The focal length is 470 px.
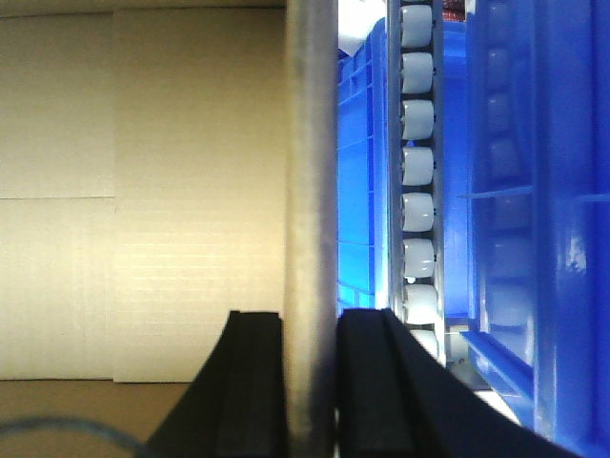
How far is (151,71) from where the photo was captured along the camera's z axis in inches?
12.68

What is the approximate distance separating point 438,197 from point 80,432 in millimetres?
295

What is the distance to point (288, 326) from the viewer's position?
0.091 metres

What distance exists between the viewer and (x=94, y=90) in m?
0.332

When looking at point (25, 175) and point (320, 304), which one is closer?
point (320, 304)

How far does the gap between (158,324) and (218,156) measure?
0.408 ft

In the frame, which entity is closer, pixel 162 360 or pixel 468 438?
pixel 468 438

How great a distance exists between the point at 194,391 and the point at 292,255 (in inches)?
1.16

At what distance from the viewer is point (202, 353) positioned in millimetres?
327

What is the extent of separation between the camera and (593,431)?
0.202m

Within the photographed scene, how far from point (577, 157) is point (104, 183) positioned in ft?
0.940

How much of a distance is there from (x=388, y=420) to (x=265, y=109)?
0.878 ft

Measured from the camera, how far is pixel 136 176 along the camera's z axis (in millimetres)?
328

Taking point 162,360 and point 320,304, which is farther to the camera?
point 162,360

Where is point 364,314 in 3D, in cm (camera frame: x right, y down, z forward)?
(1.4, 2.3, 10.8)

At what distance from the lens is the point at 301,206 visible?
86mm

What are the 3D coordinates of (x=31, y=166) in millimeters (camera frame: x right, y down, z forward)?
(-192, -33, 338)

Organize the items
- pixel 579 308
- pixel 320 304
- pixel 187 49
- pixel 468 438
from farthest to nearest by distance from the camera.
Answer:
pixel 187 49 > pixel 579 308 > pixel 320 304 > pixel 468 438

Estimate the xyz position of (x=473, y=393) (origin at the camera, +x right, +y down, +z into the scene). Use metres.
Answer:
(0.028, 0.030, 0.080)

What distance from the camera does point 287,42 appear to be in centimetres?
8.5

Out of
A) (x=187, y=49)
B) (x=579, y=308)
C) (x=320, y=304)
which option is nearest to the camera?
(x=320, y=304)

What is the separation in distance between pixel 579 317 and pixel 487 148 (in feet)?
0.464

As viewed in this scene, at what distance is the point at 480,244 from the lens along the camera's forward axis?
326mm
